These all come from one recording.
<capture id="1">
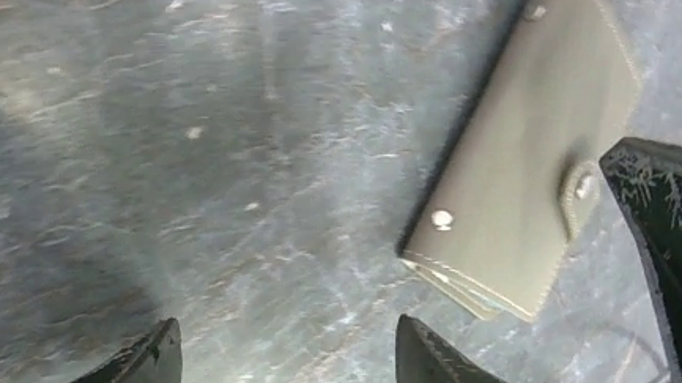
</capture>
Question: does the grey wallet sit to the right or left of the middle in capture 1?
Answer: Right

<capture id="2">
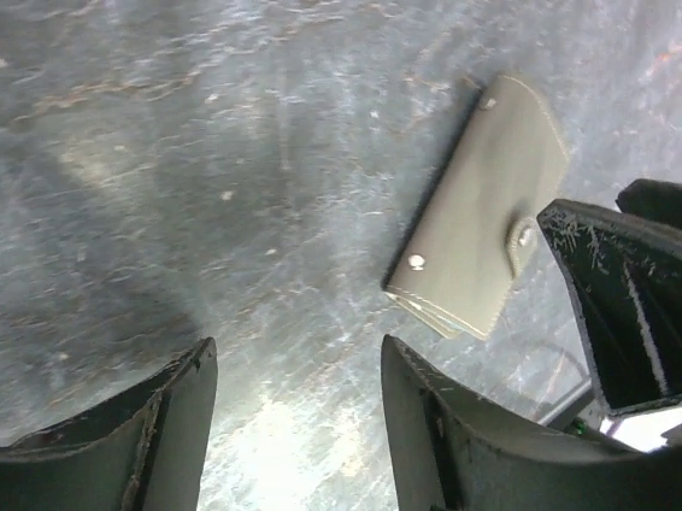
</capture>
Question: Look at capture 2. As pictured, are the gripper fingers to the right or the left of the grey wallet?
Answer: Left

